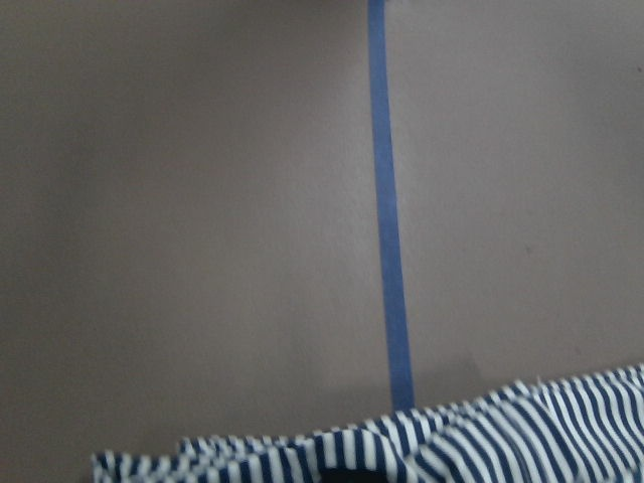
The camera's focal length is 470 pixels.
If I'm looking through this camera, how far away is the spot at pixel column 445, row 223?
Roughly 0.255 meters.

Is it the case that the spot at pixel column 477, row 407 is closer to the camera than the spot at pixel column 350, row 456? (Y/N)
N

Please estimate how far the spot at pixel column 350, row 456 lies from the spot at pixel column 409, row 192.
~0.139 meters

I'd like the distance from the camera to the spot at pixel column 217, row 421.
Its depth is about 0.187 meters.

Tell me the distance from the viewpoint to the spot at pixel column 132, row 440.
The camera is 0.177 meters from the spot at pixel column 132, row 440.

How far off is the spot at pixel column 409, row 192 from whoever took this picture?
Depth: 0.258 meters.

What is the distance between the spot at pixel column 228, row 165 and the spot at pixel column 445, row 223, measured point to point?
I get 0.119 meters.

What is the depth value of the spot at pixel column 228, row 165?
Close to 0.239 meters.

